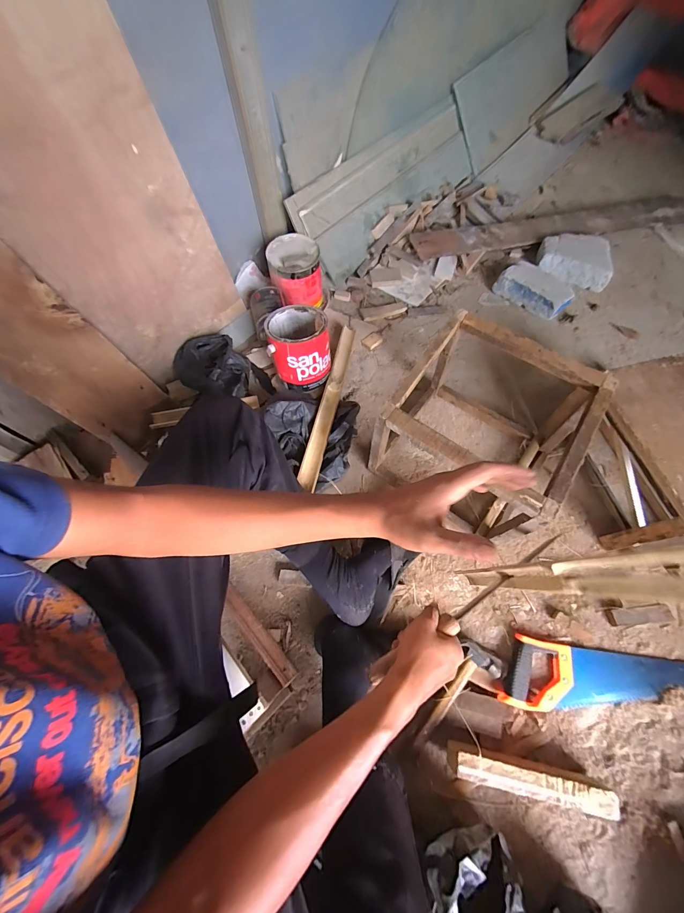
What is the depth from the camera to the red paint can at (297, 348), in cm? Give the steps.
Opposite edges: (303, 305), (303, 391)
Physical size parallel to the image plane: about 22.3 cm
Size in the image = 391 - 305 = 86 px
Focal length: about 330 px
Depth = focal length * physical size / size in the image = 330 * 22.3 / 86 = 85.6 cm
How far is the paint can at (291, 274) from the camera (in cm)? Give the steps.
Opposite edges: (294, 233), (294, 305)
Physical size parallel to the image plane: about 21.9 cm
Size in the image = 305 - 233 = 72 px
Depth = focal length * physical size / size in the image = 330 * 21.9 / 72 = 100.4 cm
